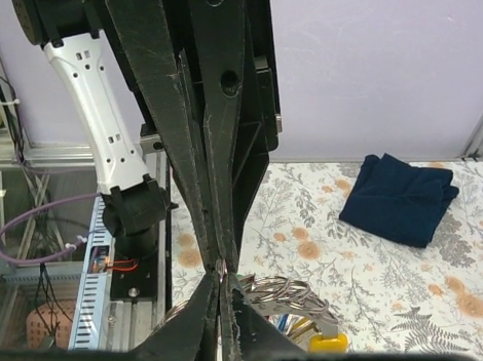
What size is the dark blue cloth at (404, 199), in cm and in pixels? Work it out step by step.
Actual size ≈ 16.8 cm
Edges: (357, 181), (443, 214)
Size in the image = sqrt((443 - 357)^2 + (214 - 181)^2) = 92 px
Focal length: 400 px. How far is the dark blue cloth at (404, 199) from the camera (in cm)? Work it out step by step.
Depth = focal length * actual size / size in the image = 400 * 16.8 / 92 = 73.0 cm
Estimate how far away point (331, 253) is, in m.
0.686
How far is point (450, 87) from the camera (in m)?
0.839
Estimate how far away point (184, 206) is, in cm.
74.8
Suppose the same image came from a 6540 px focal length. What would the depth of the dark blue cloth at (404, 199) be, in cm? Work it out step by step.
Depth = focal length * actual size / size in the image = 6540 * 16.8 / 92 = 1194.3 cm
